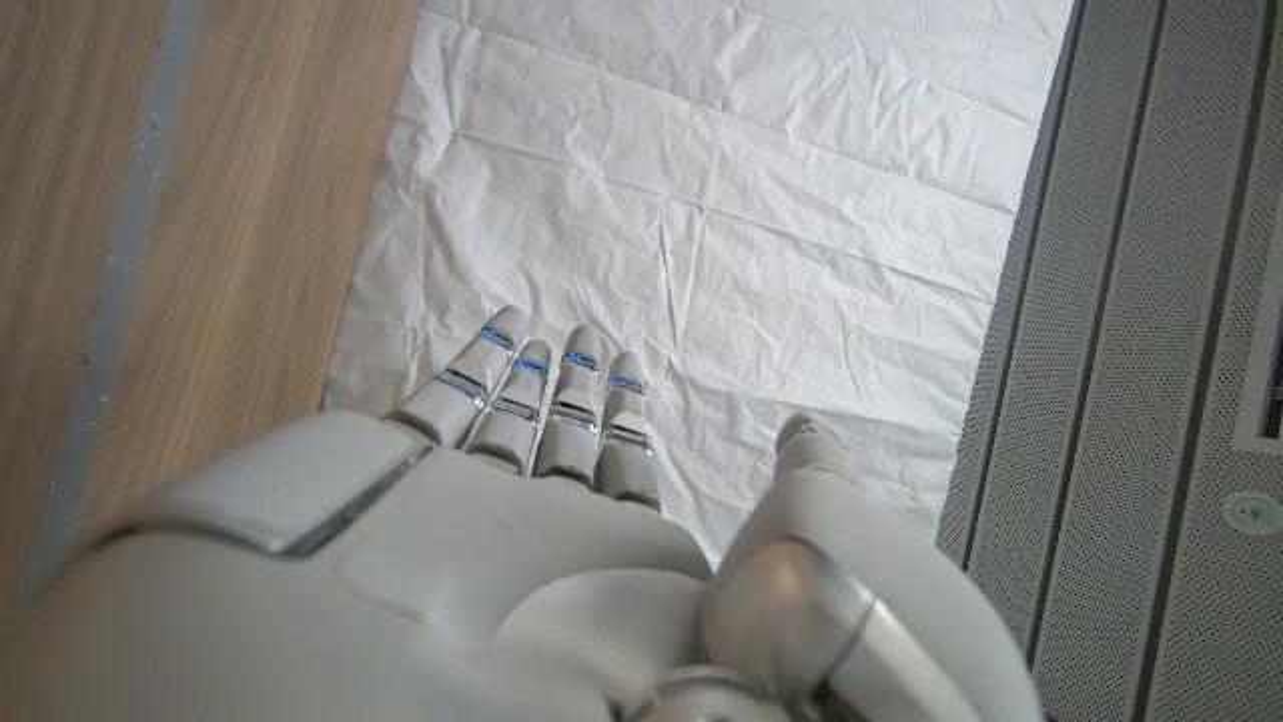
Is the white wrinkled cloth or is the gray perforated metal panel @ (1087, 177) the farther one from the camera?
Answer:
the gray perforated metal panel
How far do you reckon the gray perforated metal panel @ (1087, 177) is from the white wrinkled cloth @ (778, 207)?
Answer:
~126.7 centimetres
